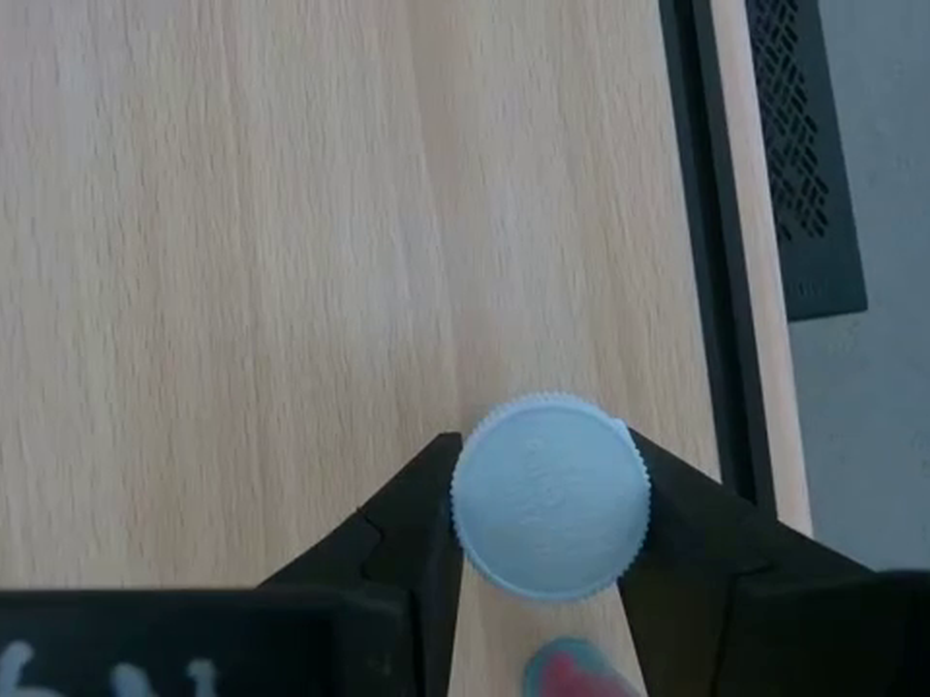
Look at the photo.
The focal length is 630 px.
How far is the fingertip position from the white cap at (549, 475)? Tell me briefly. Something like 3cm.
